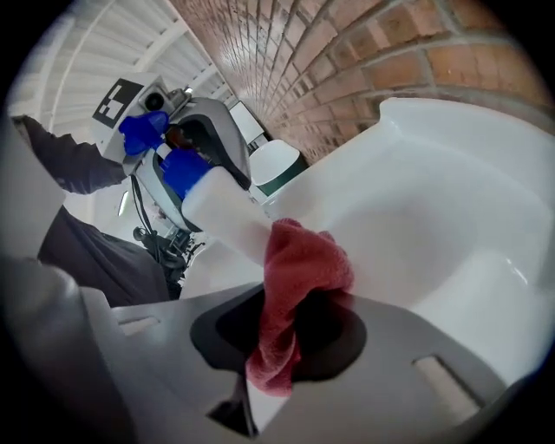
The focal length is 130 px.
Is a red cloth in the frame?
Answer:
Yes.
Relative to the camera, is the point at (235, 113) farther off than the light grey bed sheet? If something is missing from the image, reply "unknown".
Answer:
unknown
Along the viewing direction, how far away is the point at (244, 110)? I need it in millimetres.
Answer:
2333
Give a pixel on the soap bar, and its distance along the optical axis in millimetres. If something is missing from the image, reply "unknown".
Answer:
unknown
